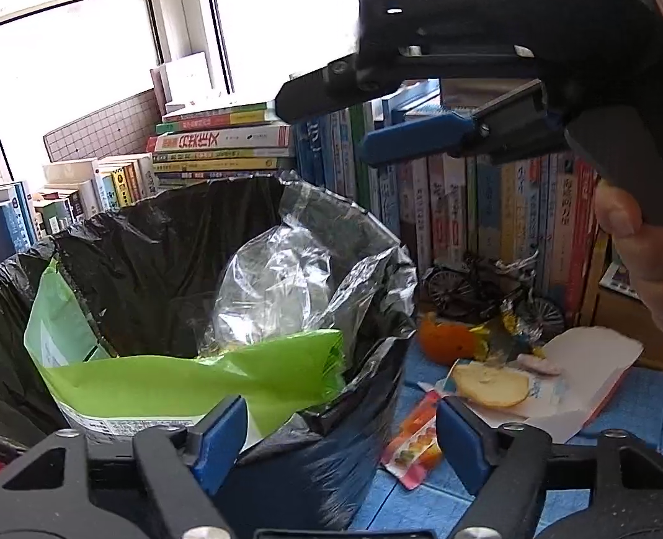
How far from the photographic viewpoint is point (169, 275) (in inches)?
14.72

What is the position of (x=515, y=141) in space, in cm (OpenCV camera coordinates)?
(8.3, -5.9, 19.5)

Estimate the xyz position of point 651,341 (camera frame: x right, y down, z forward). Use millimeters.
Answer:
(341, 73, 404)

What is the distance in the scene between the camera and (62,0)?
1.939 ft

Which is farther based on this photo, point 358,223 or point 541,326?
point 541,326

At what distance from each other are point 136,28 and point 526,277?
803 mm

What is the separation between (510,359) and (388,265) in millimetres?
280

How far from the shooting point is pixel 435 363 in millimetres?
481

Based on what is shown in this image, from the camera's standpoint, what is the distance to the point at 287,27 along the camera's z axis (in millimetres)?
774

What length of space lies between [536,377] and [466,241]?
0.176m

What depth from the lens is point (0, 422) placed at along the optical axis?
0.636 ft

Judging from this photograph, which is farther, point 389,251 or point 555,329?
point 555,329

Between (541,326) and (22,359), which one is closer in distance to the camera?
(22,359)

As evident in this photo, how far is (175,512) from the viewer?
0.209ft

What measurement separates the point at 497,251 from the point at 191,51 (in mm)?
704

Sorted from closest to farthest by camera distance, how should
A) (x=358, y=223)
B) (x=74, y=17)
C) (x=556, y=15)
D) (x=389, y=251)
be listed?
(x=556, y=15)
(x=389, y=251)
(x=358, y=223)
(x=74, y=17)

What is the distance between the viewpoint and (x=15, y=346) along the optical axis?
10.48 inches

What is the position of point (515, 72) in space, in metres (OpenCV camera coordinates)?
(0.058, -0.064, 0.131)

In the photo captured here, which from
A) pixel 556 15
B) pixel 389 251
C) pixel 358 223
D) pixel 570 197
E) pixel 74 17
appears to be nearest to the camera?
pixel 556 15

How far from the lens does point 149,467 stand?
0.252 feet

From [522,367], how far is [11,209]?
584 millimetres

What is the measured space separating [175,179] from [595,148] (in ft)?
2.038

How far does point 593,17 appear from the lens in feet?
0.309
